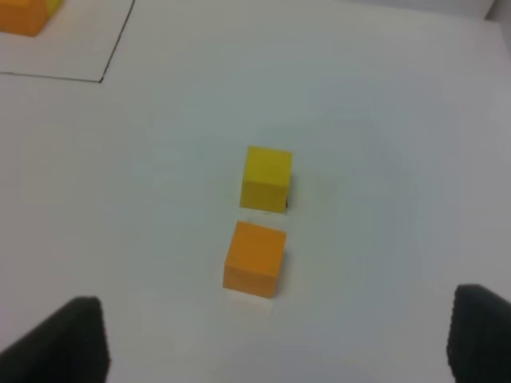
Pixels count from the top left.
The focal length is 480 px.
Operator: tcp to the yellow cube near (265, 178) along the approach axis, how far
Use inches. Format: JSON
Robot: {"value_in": 11.2}
